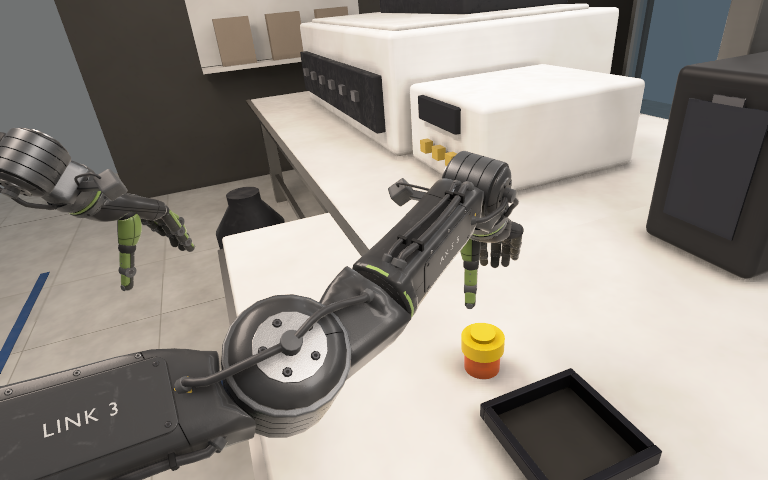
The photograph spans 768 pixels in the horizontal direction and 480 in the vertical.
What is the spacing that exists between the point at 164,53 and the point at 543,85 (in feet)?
9.807

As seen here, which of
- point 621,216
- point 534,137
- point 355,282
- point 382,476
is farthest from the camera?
point 534,137

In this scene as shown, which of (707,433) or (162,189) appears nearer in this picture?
(707,433)

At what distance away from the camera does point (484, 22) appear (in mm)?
1748

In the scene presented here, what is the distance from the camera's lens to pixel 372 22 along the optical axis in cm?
195.6

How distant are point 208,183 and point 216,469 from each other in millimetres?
2836

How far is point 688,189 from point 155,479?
5.678 feet

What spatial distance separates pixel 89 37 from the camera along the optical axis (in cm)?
319.4

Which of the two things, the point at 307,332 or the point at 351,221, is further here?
the point at 351,221

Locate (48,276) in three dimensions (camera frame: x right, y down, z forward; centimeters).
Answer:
(-198.8, 21.6, 274.6)

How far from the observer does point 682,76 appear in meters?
0.965

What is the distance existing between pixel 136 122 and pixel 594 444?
378.5 cm

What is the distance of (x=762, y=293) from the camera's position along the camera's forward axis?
91.7cm

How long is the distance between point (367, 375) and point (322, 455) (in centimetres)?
16.5

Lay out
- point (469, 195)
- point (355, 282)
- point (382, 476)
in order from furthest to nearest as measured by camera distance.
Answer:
point (382, 476) → point (469, 195) → point (355, 282)

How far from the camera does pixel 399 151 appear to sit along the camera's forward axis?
1.822 metres

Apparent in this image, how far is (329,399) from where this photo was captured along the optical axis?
1.053 feet

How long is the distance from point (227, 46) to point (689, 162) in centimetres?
325.4

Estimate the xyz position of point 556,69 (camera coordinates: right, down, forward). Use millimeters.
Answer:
(636, -629, 1708)

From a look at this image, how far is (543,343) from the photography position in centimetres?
83.9

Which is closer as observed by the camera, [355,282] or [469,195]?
[355,282]

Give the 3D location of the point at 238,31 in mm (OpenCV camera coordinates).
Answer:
(-1062, -1521, 3381)

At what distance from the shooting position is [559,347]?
82.7 centimetres
